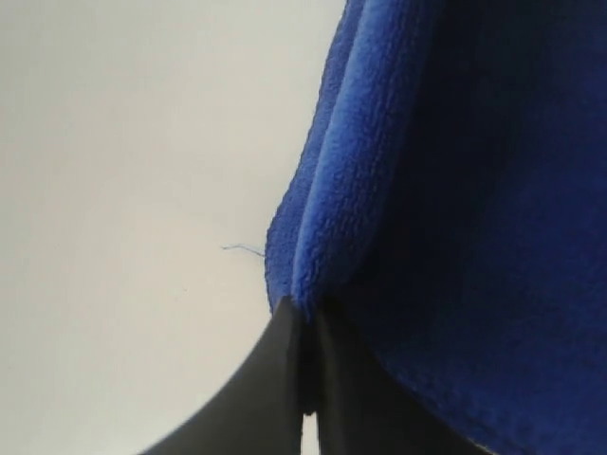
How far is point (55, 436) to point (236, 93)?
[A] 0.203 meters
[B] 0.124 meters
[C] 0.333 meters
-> [A]
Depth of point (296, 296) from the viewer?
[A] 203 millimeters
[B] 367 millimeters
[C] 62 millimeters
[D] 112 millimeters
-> [D]
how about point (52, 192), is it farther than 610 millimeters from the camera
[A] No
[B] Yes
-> [A]
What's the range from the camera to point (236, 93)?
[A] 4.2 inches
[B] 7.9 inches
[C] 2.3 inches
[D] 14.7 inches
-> [B]
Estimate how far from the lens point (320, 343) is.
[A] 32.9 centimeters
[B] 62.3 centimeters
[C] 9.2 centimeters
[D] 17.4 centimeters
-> [C]
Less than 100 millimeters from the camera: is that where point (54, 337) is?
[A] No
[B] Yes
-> [A]
